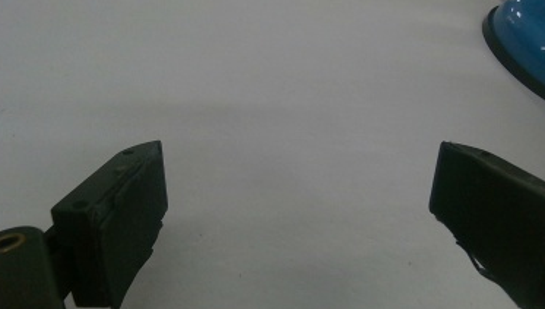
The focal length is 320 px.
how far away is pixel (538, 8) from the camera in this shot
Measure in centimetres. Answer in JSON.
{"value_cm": 25.1}
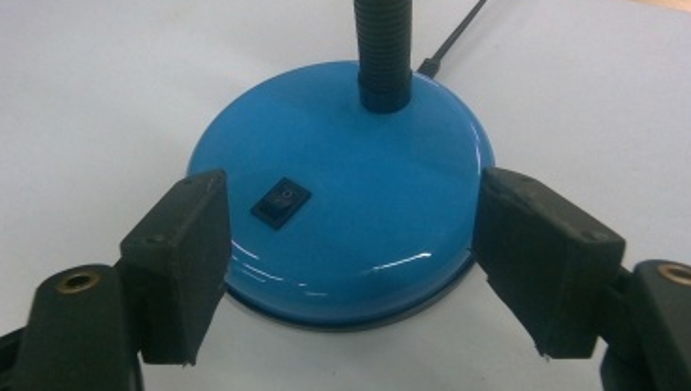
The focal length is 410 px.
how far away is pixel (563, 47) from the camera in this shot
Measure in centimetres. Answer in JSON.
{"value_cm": 24.6}
